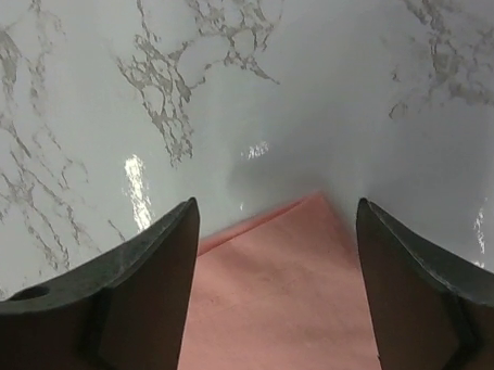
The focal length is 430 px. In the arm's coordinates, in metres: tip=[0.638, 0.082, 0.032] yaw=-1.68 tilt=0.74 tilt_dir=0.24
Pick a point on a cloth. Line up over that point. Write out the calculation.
Cloth: at (278, 339)
Spot straight below the gripper: (287, 203)
Offset right in the picture ≈ -0.004 m
Offset up in the picture ≈ -0.061 m
Picture right, in the arm's axes = (cos(yaw), sin(yaw)) = (cos(-1.68), sin(-1.68)) = (-0.109, -0.994)
Picture up, in the arm's axes = (-sin(yaw), cos(yaw)) = (0.994, -0.109)
Move = offset right × picture right + offset up × picture up = -0.004 × (-0.109, -0.994) + (-0.061) × (0.994, -0.109) = (-0.060, 0.011) m
New position = tip + move = (0.638, 0.082) + (-0.060, 0.011) = (0.578, 0.093) m
Distance to move = √((-0.060)² + 0.011²) = 0.061 m
Lined up to begin with (within 0.02 m)? 0.061 ≥ 0.02, so no
